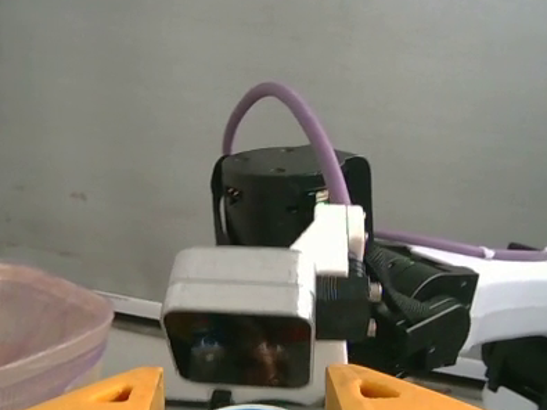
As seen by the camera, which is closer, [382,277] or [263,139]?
[382,277]

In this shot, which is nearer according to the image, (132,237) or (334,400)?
(334,400)

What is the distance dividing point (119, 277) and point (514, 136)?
0.635m

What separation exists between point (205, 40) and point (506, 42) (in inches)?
16.71

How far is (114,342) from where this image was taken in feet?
3.014

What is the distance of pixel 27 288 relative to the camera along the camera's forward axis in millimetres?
684

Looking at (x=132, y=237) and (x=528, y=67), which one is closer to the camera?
(x=528, y=67)

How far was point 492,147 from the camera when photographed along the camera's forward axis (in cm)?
79.7

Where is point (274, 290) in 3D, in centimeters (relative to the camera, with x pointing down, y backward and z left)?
(2.2, -14.3, 0.0)

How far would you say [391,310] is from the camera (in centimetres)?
28.6

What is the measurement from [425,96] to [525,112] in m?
0.139

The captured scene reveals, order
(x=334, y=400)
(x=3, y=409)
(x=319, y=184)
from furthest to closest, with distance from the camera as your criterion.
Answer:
(x=3, y=409) → (x=319, y=184) → (x=334, y=400)

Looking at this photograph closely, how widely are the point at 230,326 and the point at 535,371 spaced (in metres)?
0.408

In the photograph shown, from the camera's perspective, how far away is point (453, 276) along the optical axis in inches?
12.17

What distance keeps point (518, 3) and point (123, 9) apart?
1.843ft

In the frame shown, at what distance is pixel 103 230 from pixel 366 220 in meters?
0.672

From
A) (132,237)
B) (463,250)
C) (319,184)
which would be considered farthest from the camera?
(132,237)

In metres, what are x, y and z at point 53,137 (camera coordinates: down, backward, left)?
(-0.107, -0.841, 0.350)

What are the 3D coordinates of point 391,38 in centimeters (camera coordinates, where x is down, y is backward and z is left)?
(-23.8, -78.1, -16.6)

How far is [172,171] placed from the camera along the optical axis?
838 mm

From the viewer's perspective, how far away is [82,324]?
0.631m

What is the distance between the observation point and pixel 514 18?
76.4 centimetres

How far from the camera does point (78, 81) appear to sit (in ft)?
2.695
